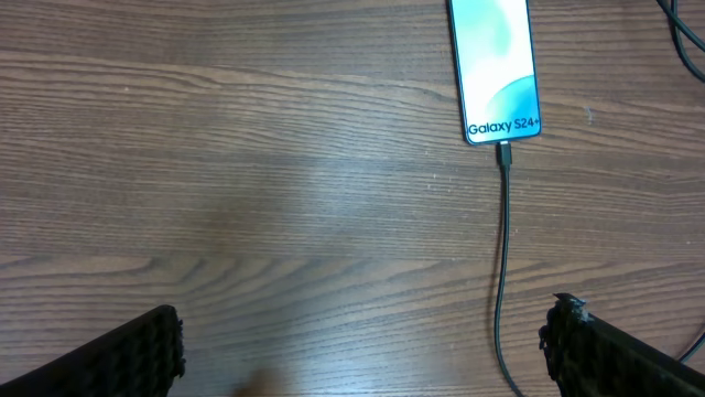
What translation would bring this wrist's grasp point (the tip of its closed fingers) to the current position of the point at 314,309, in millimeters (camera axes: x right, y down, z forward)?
(-34, 66, 228)

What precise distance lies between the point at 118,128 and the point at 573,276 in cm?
44.2

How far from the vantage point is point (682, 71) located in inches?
14.34

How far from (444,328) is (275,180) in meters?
0.210

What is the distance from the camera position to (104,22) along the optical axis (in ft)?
0.951

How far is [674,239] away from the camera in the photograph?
1.215 feet

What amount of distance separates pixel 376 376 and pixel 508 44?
1.088 ft

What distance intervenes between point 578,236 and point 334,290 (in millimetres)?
249

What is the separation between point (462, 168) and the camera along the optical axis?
336 millimetres

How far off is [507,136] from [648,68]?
0.175 m

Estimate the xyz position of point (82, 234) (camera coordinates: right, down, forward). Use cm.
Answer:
(-22.6, 2.9, 29.5)

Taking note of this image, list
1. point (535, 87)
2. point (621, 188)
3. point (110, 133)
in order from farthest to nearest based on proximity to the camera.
point (621, 188) → point (535, 87) → point (110, 133)

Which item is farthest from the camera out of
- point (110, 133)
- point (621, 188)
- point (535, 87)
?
point (621, 188)

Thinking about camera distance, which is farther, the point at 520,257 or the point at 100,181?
the point at 520,257

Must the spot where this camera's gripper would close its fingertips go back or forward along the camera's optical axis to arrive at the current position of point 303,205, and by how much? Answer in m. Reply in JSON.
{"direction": "forward", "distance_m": 0.223}

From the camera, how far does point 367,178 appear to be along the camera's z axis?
324mm

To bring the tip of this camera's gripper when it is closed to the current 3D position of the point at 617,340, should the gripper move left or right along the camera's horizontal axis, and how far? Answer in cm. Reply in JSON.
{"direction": "right", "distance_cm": 5.6}

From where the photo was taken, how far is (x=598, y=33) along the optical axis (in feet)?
1.148

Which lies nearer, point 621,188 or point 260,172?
point 260,172

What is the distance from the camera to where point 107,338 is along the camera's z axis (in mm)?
70

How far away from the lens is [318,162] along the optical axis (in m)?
0.318

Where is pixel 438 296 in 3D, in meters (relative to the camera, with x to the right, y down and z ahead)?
(0.081, 0.092, 0.338)

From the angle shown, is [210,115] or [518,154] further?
[518,154]

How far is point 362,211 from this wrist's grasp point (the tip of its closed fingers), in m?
0.231

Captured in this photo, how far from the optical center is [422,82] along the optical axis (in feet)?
1.074

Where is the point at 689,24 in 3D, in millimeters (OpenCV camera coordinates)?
(344, -178, 364)

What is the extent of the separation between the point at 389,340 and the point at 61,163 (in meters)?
0.320
